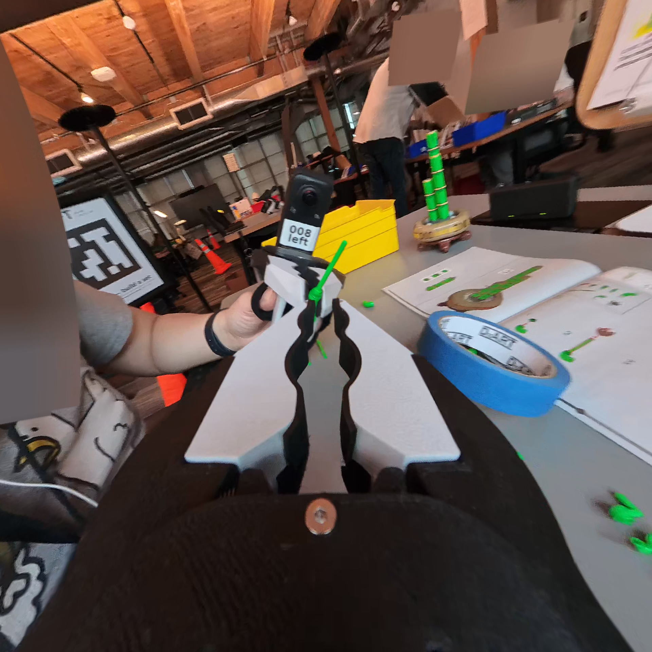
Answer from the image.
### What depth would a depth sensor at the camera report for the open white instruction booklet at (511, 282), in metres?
0.329

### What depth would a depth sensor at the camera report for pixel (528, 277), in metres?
0.322

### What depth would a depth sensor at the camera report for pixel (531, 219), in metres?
0.481

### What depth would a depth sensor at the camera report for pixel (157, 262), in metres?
0.846

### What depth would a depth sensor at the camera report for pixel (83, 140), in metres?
4.907

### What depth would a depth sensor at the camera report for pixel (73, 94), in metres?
4.259

